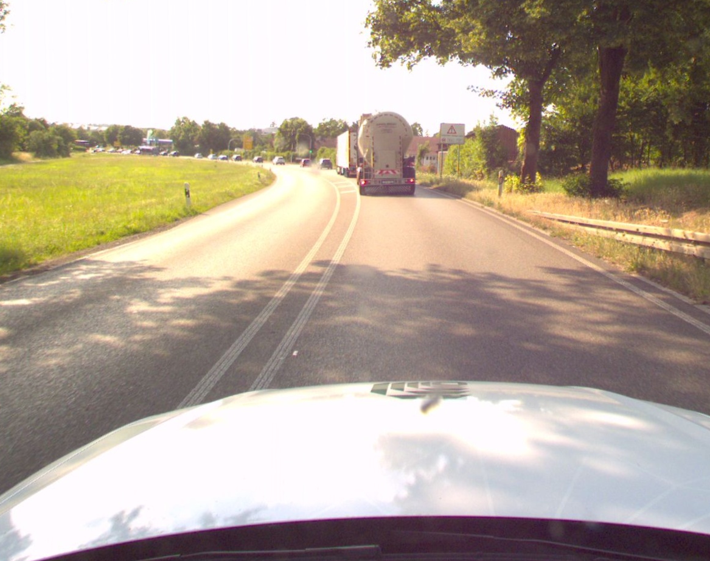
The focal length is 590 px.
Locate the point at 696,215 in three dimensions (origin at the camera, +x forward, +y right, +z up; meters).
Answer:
(10.92, 6.69, 1.21)

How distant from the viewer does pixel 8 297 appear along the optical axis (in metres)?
7.68

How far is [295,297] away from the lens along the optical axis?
6.97 metres

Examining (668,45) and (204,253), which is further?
(668,45)

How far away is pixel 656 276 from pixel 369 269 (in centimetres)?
382

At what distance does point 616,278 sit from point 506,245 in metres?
3.28

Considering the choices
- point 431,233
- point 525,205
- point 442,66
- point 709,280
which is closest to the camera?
point 709,280

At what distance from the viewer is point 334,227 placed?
13911mm

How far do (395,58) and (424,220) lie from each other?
680cm

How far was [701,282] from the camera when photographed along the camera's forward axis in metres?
6.51

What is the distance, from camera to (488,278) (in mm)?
7548

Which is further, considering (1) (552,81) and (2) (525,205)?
(1) (552,81)

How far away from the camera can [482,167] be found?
34.9 meters

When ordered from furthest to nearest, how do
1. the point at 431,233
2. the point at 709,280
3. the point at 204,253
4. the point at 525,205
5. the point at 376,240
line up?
the point at 525,205 > the point at 431,233 > the point at 376,240 > the point at 204,253 > the point at 709,280

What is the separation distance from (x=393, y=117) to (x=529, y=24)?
1317 centimetres

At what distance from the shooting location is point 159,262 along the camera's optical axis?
972 cm

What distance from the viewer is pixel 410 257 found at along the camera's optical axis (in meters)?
9.46

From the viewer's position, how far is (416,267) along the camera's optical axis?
854 cm

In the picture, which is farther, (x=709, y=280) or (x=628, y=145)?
(x=628, y=145)

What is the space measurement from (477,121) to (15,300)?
29.9 metres

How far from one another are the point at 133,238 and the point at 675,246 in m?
10.9

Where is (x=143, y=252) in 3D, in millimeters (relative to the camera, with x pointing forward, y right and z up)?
(11086, -3714, 553)

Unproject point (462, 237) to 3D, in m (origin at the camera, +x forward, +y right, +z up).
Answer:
(11.60, 2.17, 0.84)
